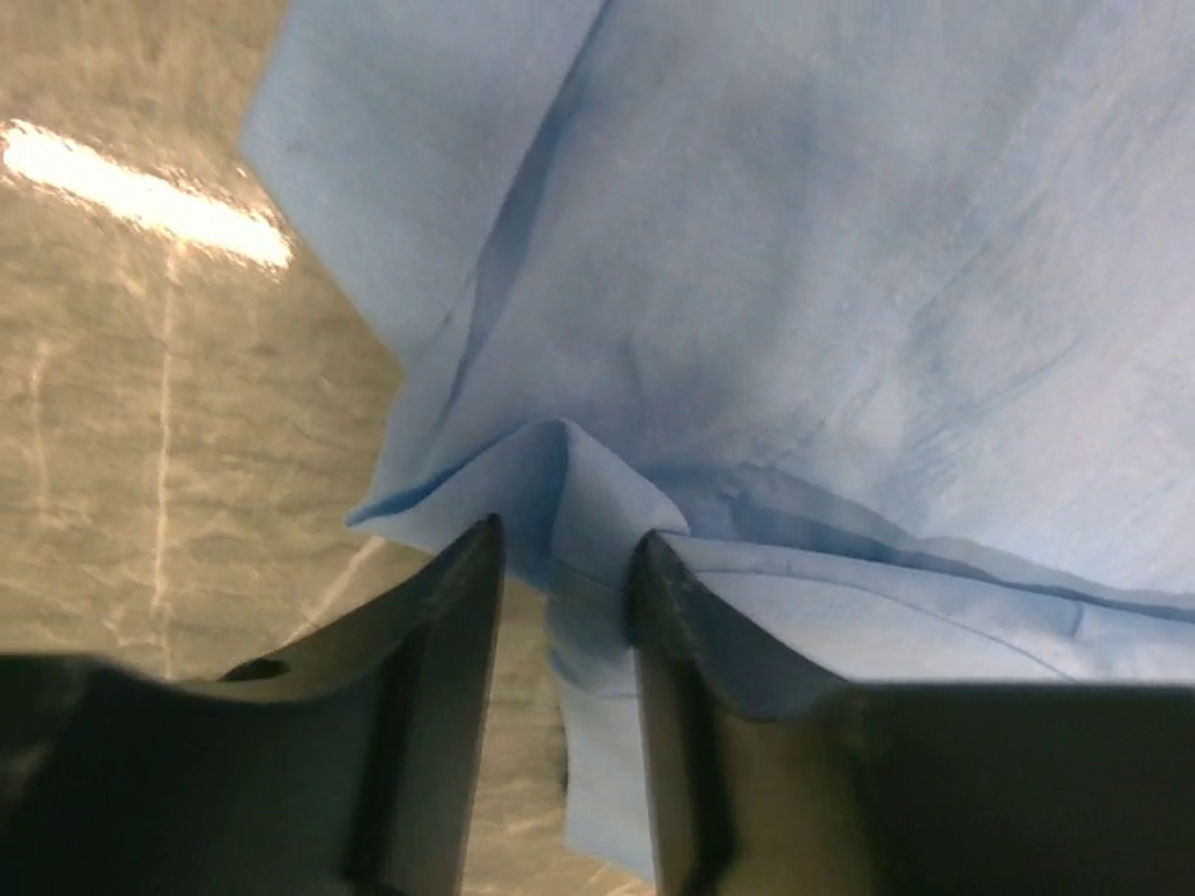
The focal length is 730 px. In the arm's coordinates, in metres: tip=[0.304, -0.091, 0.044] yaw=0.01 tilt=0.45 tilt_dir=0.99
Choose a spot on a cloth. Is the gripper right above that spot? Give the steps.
Cloth: pixel (807, 288)
Going straight down, the gripper lands at: (551, 500)
Offset right in the picture ≈ 0.055 m
Offset up in the picture ≈ 0.044 m
Picture right, in the arm's axes = (cos(yaw), sin(yaw)) = (cos(0.01), sin(0.01)) = (1.000, 0.010)
Picture up, in the arm's axes = (-sin(yaw), cos(yaw)) = (-0.010, 1.000)
Move = offset right · picture right + offset up · picture up = 0.055 · (1.000, 0.010) + 0.044 · (-0.010, 1.000) = (0.055, 0.045) m
New position = tip + move = (0.304, -0.091) + (0.055, 0.045) = (0.359, -0.046) m
Distance to move = √(0.055² + 0.045²) = 0.071 m
Lined up (within 0.02 m)? 0.071 ≥ 0.02, so no
